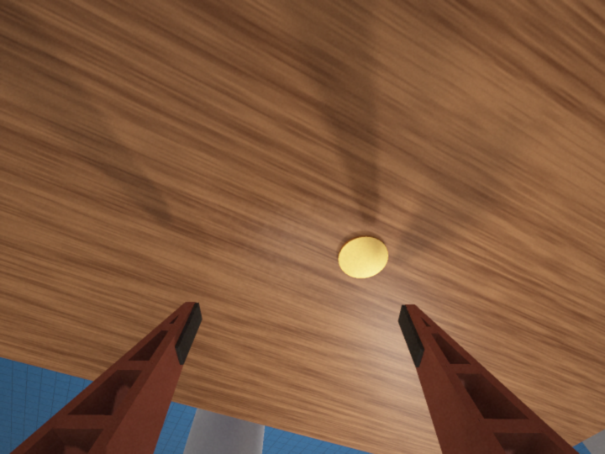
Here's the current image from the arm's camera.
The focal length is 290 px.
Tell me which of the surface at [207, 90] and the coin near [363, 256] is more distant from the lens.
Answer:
coin near [363, 256]
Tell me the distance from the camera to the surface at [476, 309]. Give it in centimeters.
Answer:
16.6
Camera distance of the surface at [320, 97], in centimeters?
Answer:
11.2
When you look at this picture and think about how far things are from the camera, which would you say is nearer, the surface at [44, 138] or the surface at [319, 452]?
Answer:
surface at [44, 138]
